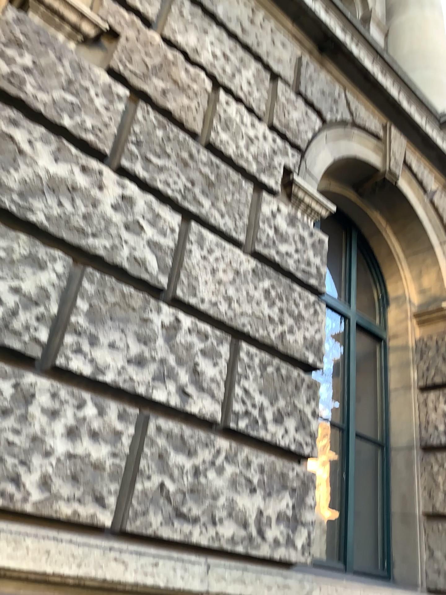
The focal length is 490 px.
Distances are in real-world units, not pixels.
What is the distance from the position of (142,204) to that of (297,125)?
1719 millimetres

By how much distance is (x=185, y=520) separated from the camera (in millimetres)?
2045

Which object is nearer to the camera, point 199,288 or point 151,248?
point 151,248

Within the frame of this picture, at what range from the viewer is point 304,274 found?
3.07 meters

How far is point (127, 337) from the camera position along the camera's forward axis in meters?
2.12

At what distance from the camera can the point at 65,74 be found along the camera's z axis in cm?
228

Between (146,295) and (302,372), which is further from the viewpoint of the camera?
(302,372)

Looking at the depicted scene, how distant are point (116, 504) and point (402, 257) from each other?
3.75 m

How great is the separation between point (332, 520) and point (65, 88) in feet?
10.4

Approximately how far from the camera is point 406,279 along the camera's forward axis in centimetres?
472

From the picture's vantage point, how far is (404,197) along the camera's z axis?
15.1 feet

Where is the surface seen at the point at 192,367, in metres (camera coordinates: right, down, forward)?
(-0.14, 0.35, 2.31)

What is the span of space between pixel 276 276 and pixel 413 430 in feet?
6.96

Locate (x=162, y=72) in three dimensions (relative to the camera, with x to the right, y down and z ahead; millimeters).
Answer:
(-335, -1232, 2773)

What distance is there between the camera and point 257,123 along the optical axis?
10.7ft

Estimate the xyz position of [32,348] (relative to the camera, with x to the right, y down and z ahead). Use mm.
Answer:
(-707, 213, 1840)

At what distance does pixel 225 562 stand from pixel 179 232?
4.97ft

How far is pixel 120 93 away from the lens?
2.50 m

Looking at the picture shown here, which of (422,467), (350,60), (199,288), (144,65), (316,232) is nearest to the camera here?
(199,288)

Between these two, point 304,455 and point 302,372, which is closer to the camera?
point 304,455

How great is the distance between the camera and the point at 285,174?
3.27 meters

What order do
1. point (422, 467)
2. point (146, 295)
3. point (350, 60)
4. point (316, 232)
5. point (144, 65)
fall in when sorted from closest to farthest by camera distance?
point (146, 295)
point (144, 65)
point (316, 232)
point (422, 467)
point (350, 60)

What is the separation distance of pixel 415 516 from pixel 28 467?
10.5 ft
